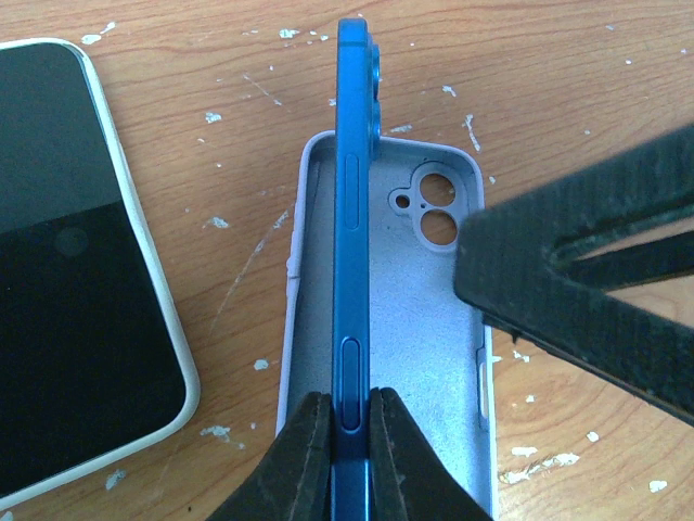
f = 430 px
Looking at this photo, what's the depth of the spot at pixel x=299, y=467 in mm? 60 millimetres
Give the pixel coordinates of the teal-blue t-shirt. can't see any teal-blue t-shirt
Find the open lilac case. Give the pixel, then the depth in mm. x=425, y=326, 164 millimetres
